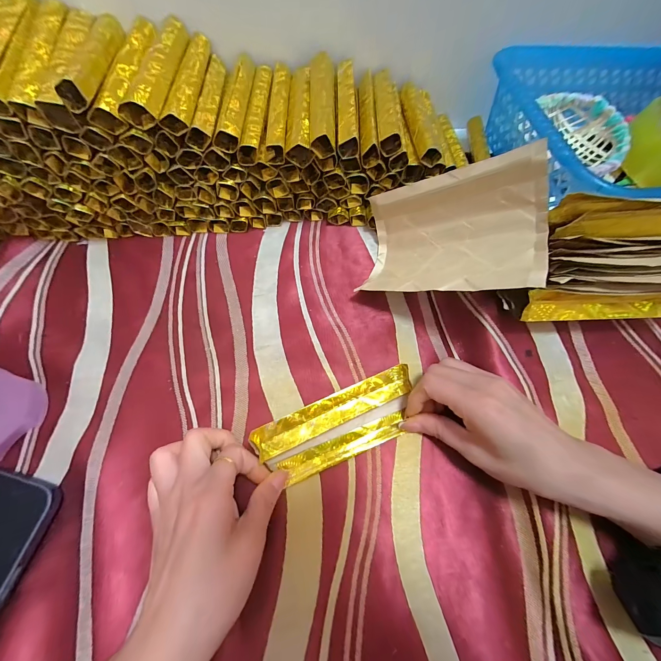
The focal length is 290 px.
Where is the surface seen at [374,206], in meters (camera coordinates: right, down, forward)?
(0.046, -0.130, 0.308)

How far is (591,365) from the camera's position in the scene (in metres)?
0.262

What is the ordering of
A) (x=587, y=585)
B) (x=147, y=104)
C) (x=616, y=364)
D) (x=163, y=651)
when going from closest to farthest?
(x=163, y=651) < (x=587, y=585) < (x=147, y=104) < (x=616, y=364)

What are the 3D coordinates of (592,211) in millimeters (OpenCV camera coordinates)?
(204, -92, 228)

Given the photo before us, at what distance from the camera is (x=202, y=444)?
21.4cm

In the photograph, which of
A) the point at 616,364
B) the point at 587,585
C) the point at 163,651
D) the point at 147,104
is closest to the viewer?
the point at 163,651

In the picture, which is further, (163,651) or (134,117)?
(134,117)

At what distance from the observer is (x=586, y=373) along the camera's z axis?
26.0 centimetres

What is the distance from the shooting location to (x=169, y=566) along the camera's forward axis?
169mm

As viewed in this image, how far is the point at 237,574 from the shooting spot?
0.169 m

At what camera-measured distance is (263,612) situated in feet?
0.641

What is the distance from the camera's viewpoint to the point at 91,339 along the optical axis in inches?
10.88

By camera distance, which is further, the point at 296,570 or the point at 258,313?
the point at 258,313

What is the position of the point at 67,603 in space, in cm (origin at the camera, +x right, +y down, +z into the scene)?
(-17.4, 18.0, 19.3)

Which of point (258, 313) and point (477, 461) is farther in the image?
point (258, 313)

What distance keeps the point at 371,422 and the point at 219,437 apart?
0.121 meters

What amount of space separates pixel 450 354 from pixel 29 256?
446 mm

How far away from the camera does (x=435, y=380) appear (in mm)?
217

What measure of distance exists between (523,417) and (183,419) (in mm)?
257

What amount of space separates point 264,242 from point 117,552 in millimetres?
291

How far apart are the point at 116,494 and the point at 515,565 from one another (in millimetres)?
299

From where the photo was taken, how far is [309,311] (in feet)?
0.953

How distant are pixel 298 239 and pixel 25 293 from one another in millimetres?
277
